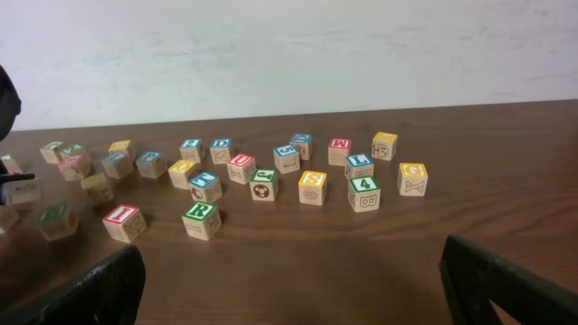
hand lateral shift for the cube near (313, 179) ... 3.2 centimetres right
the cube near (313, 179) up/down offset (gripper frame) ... 10.0 centimetres down
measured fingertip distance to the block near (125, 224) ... 29.7 centimetres
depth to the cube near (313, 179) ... 36.3 centimetres
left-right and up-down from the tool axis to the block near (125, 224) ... 18.2 centimetres left, 12.9 centimetres down
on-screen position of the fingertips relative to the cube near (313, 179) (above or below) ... below
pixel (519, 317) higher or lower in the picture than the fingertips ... lower
